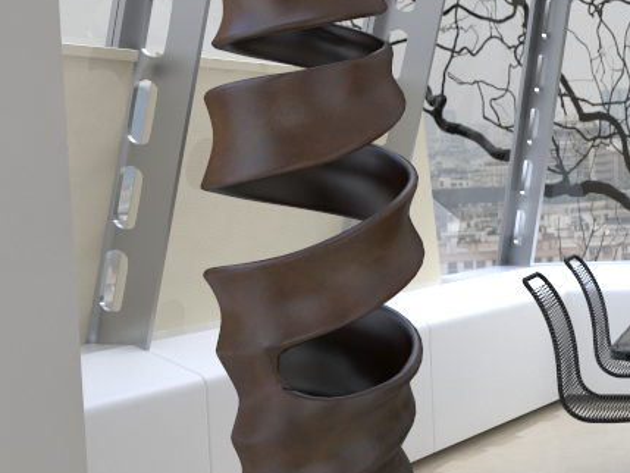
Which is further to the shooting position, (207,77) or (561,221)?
(561,221)

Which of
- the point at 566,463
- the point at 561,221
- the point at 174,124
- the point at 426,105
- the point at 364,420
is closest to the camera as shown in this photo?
the point at 364,420

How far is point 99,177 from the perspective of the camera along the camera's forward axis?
4.46 m

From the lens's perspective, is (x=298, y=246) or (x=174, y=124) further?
(x=298, y=246)

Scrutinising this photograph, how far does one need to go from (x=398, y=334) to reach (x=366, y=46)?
2.21 ft

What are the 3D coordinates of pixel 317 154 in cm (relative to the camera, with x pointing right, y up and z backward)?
(1, 17, -272)

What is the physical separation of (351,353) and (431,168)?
11.4 feet

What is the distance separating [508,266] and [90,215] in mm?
3512

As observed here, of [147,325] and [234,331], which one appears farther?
[147,325]

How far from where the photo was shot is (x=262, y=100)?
2762 millimetres

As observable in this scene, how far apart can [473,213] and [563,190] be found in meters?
0.64

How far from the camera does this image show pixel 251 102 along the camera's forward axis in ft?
9.10

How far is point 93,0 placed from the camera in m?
4.33

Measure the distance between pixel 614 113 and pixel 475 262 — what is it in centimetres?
114

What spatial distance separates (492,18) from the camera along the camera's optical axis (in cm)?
665

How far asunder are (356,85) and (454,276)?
4.19 m

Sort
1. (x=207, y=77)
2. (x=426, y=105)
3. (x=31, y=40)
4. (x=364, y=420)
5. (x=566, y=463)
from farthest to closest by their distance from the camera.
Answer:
(x=426, y=105) → (x=566, y=463) → (x=207, y=77) → (x=364, y=420) → (x=31, y=40)

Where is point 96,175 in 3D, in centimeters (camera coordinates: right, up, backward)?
(-72, 20, -445)

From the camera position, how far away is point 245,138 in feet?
9.15

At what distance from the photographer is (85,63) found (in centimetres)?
426

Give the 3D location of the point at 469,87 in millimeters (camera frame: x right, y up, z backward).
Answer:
(789, 763, -6640)

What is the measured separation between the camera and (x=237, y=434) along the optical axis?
2889mm

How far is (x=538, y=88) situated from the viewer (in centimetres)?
721
